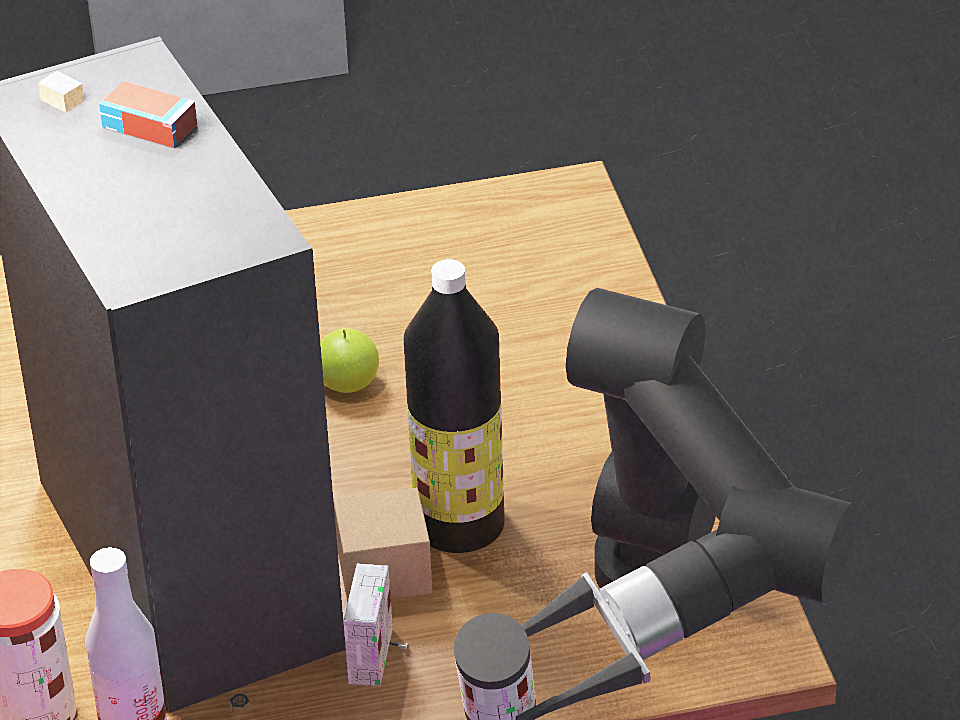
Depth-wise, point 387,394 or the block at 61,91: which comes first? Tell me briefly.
The block at 61,91 sits closer.

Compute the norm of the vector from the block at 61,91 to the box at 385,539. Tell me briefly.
Just about 1.7 feet.

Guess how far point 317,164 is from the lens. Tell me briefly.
About 14.6 feet from the camera.

